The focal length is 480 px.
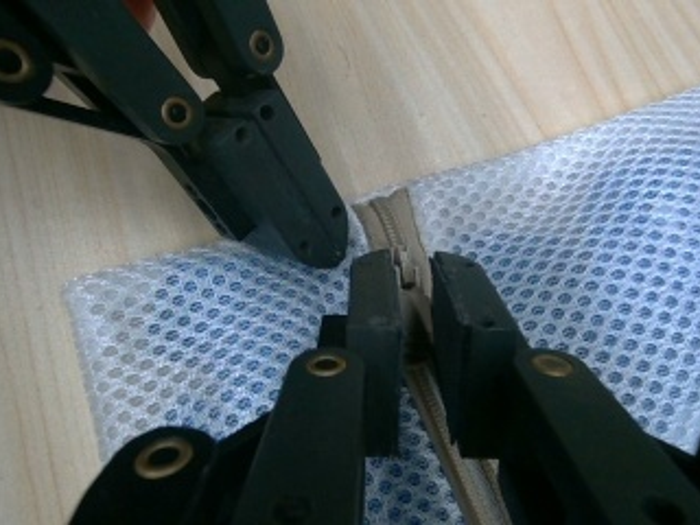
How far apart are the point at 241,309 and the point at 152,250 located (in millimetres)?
44

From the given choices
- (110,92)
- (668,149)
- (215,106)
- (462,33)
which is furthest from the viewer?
(462,33)

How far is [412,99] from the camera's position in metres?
0.142

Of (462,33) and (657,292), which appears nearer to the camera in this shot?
(657,292)

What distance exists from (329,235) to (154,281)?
3.7 cm

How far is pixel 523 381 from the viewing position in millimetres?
63

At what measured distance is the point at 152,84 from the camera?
75 millimetres

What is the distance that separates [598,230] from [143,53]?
9.6 centimetres

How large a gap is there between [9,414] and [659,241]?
152 mm

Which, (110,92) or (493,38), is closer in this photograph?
(110,92)

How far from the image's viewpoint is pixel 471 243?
105 millimetres

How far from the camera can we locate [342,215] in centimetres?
10.6

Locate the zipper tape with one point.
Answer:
(449, 449)

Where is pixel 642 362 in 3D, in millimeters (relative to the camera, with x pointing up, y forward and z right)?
(-20, 94, 60)

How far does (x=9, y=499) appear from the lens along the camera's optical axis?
0.108m

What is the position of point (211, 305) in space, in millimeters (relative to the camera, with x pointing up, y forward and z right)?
(-8, 95, -27)

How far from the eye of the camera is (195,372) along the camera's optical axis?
9.1 cm

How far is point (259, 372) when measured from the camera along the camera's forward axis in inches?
3.59
